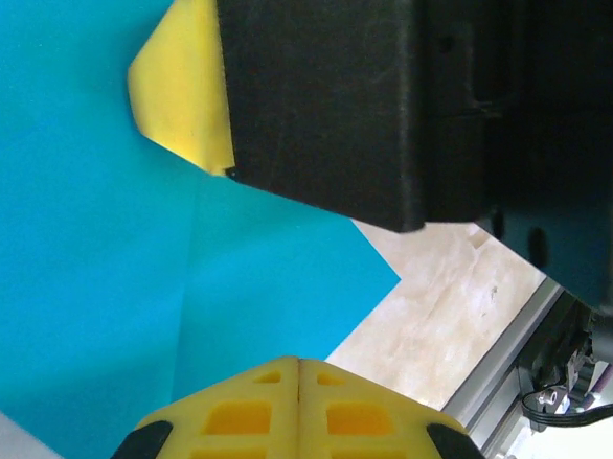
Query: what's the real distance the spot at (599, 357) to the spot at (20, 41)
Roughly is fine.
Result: Somewhere around 38 cm.
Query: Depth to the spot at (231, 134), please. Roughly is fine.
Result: About 7 cm.
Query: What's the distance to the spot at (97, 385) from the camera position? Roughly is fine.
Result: The camera is 10 cm from the spot at (97, 385).
